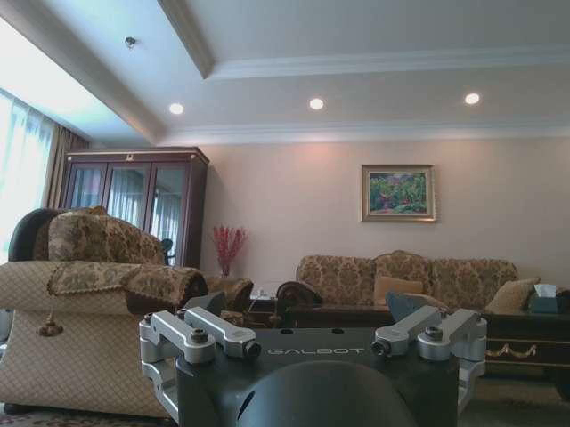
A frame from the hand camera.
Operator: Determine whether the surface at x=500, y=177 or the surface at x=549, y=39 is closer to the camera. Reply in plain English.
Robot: In this photo, of the surface at x=500, y=177 and the surface at x=549, y=39, the one closer to the camera is the surface at x=549, y=39.
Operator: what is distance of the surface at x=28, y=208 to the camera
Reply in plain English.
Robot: From the viewpoint of this photo, the surface at x=28, y=208 is 3.53 m away.
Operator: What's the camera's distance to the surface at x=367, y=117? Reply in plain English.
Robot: In camera coordinates, the surface at x=367, y=117 has a depth of 3.89 m.
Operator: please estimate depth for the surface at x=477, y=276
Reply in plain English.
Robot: Measured from the camera, the surface at x=477, y=276 is 3.21 m away.
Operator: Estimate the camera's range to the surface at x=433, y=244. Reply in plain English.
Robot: In camera coordinates, the surface at x=433, y=244 has a depth of 3.65 m.
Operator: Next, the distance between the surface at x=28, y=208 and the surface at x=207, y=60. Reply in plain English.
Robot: The direct distance between the surface at x=28, y=208 and the surface at x=207, y=60 works out to 2.36 m.
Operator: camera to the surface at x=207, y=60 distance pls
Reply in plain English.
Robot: The surface at x=207, y=60 has a depth from the camera of 3.18 m.
